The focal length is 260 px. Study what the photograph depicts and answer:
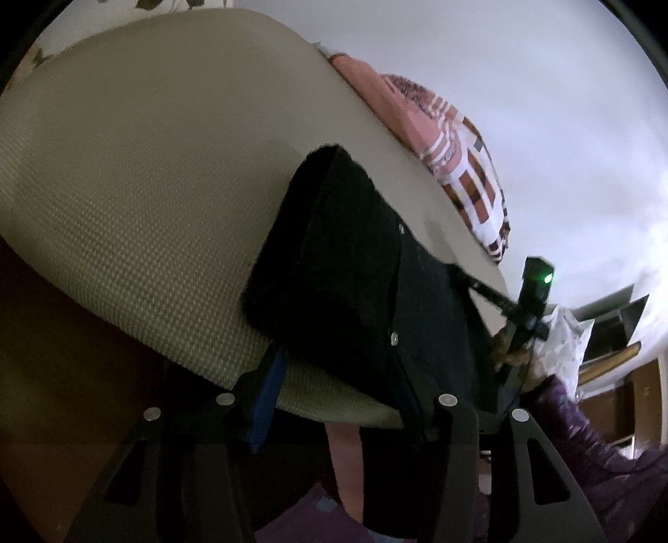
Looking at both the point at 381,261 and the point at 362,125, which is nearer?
the point at 381,261

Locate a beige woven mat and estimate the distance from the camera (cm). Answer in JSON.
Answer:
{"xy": [146, 166], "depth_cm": 12.0}

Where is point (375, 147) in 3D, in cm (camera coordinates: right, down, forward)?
(6.5, -21.4, 36.3)

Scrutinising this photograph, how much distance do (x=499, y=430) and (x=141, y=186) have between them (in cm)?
20.9

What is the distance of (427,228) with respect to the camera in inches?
15.23

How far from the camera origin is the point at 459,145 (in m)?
0.469

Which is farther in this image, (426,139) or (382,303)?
(426,139)

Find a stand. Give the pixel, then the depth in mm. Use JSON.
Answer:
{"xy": [536, 287], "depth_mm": 298}

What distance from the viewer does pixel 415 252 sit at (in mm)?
248

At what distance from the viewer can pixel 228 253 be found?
0.148 m

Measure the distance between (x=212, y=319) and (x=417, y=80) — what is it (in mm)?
703

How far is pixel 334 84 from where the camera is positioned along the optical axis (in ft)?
1.198

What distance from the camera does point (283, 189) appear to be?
0.649 ft

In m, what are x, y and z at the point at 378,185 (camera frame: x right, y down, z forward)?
(0.058, -0.128, 0.319)

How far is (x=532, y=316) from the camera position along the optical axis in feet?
0.986

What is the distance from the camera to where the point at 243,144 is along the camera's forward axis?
0.182 meters

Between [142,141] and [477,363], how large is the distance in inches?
17.79

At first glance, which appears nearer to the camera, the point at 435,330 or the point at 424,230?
the point at 435,330

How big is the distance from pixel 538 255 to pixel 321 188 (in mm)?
1126
